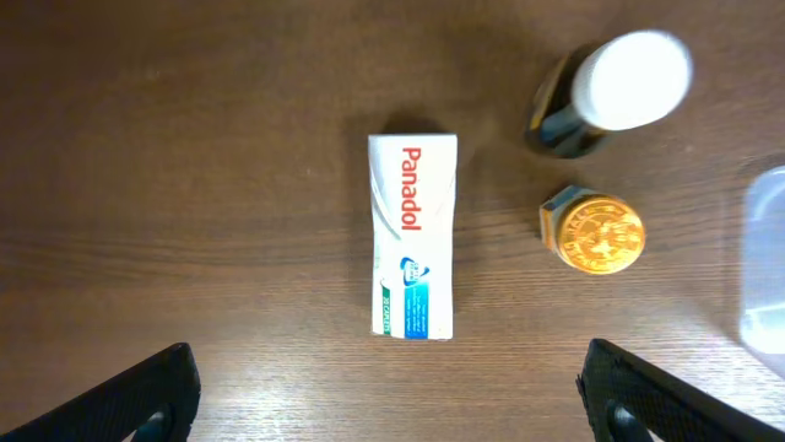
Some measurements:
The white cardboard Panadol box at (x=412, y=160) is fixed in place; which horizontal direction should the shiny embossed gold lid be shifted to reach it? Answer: Left
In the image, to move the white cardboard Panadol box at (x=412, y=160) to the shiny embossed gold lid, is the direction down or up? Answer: Down
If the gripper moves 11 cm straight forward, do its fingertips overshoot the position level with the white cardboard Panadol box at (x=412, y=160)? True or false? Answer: False
